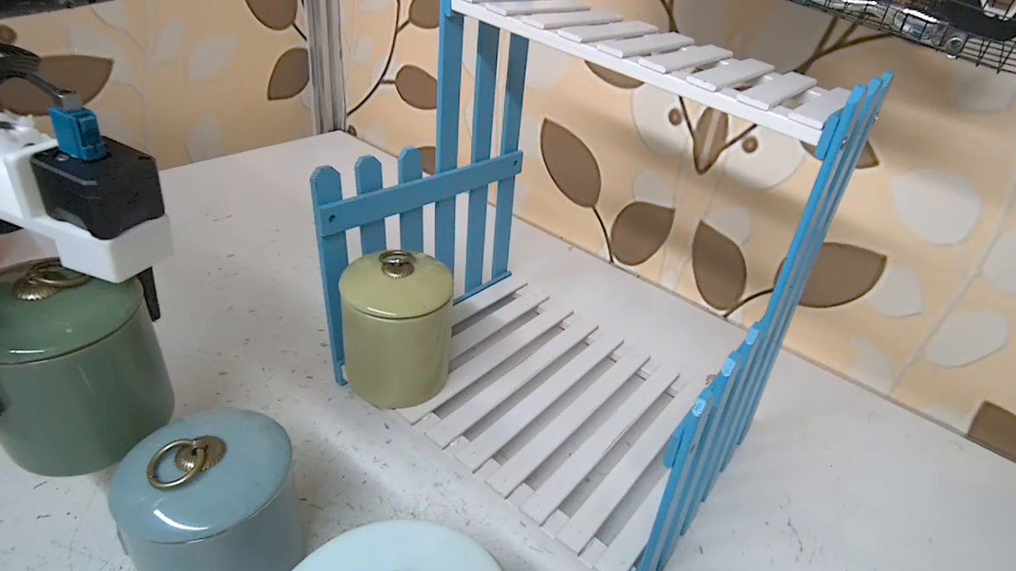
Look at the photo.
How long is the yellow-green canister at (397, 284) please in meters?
0.111
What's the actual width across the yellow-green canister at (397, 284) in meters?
0.073
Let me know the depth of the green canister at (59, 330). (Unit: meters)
0.279
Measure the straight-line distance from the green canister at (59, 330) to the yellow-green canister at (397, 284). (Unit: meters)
0.180
